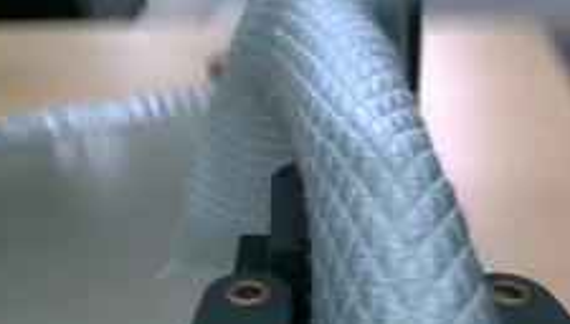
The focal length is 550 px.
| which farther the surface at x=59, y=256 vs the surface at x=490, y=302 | The surface at x=59, y=256 |
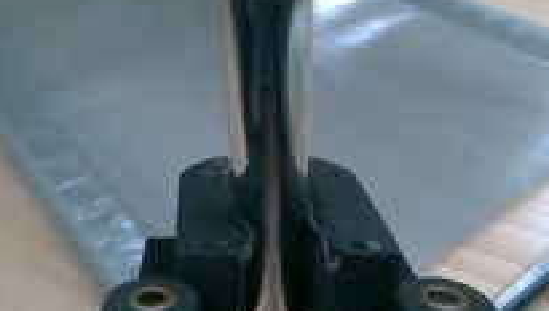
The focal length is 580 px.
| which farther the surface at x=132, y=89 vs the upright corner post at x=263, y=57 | The surface at x=132, y=89 |
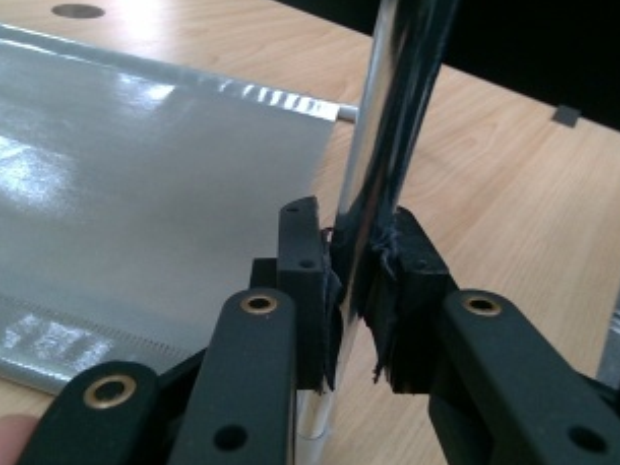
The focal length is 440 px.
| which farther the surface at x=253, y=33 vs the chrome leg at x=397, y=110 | The surface at x=253, y=33 |
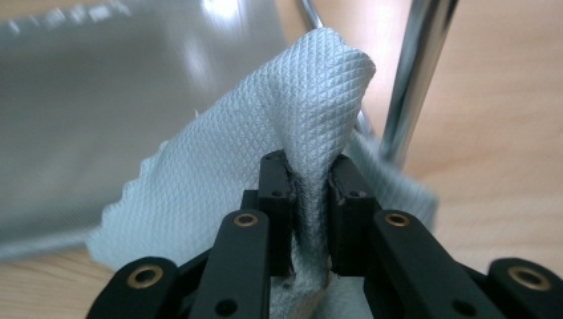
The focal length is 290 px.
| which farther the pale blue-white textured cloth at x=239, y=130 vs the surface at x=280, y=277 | The pale blue-white textured cloth at x=239, y=130 |
